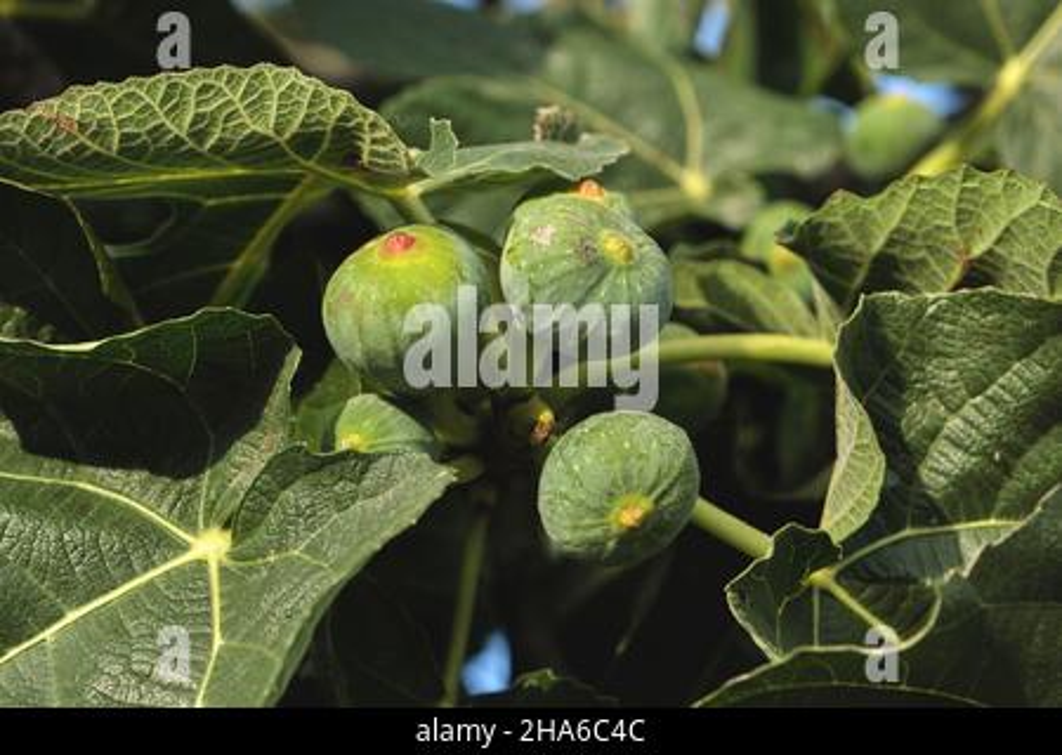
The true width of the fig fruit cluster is 8.9 cm.
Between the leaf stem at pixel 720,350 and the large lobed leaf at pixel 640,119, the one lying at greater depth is the large lobed leaf.
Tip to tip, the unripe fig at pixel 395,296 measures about 3.6 cm.
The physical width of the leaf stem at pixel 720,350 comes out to 0.5 cm.
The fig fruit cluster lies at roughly 61.5 cm from the camera.
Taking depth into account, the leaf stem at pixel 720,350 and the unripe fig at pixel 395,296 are 10.5 cm apart.
